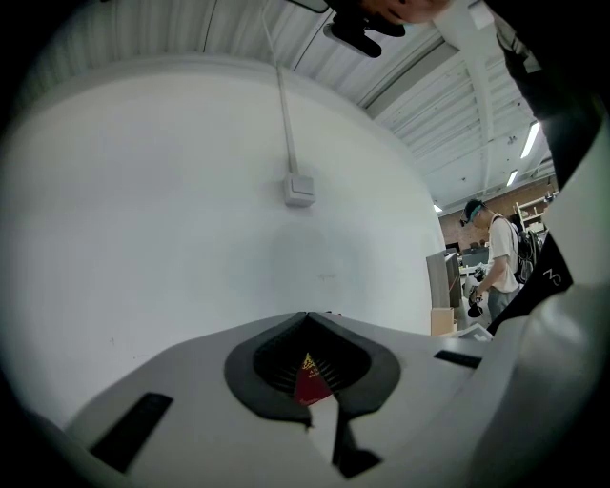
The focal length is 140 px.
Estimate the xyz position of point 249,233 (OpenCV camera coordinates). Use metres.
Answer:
(-0.132, -0.022, 0.329)

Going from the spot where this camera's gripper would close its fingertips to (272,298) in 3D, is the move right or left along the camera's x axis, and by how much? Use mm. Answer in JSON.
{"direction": "left", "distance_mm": 85}

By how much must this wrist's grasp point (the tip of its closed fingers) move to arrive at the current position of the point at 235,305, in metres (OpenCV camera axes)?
(-0.157, 0.082, 0.171)

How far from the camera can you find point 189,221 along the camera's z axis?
26.5 centimetres

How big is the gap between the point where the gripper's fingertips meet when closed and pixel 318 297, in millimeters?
294

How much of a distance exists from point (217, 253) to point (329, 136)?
67.6cm

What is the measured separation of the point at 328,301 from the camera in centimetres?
39.7

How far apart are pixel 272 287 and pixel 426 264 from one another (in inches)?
42.46

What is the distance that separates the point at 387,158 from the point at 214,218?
3.767 ft

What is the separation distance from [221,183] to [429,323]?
1379mm

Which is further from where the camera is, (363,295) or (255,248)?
(363,295)

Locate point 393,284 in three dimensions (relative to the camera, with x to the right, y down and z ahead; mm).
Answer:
(400, 187, 578)

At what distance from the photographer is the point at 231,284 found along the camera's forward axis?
0.939 ft

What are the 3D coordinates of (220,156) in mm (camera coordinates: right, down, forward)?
(-229, -237, 325)

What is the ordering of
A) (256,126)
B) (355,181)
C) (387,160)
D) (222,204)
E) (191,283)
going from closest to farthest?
1. (191,283)
2. (222,204)
3. (256,126)
4. (355,181)
5. (387,160)

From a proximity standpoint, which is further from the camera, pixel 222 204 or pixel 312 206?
pixel 312 206

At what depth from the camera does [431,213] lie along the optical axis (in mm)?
1202

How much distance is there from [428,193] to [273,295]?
2.016 m

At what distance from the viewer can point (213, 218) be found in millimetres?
293

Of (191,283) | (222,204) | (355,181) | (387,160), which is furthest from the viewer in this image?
(387,160)

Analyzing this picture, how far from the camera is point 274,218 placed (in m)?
0.369

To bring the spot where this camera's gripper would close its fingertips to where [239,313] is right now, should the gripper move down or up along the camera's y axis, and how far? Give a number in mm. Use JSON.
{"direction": "down", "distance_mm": 99}

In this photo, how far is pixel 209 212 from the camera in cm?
29.1

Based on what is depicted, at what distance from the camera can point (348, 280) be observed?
1.478 ft

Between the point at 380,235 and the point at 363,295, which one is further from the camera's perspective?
the point at 380,235

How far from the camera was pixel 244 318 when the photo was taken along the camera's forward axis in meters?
0.282

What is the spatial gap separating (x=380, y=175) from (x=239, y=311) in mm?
922
